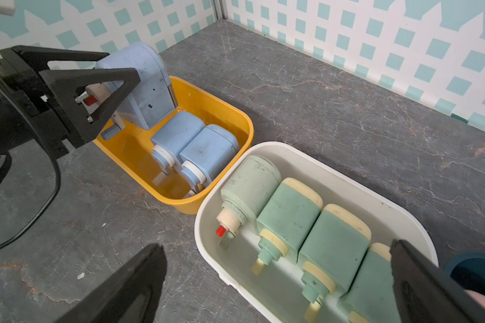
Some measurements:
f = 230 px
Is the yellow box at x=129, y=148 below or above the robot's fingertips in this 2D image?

above

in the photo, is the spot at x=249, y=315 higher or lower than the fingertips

lower

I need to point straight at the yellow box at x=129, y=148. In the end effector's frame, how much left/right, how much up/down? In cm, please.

left by 26.0 cm, then down by 11.7 cm

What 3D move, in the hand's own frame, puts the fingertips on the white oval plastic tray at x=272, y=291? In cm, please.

left by 0.5 cm, then down by 19.0 cm, then forward by 10.0 cm

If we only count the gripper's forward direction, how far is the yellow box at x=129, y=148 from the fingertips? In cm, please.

28.3 cm

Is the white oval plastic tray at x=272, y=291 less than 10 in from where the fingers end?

yes

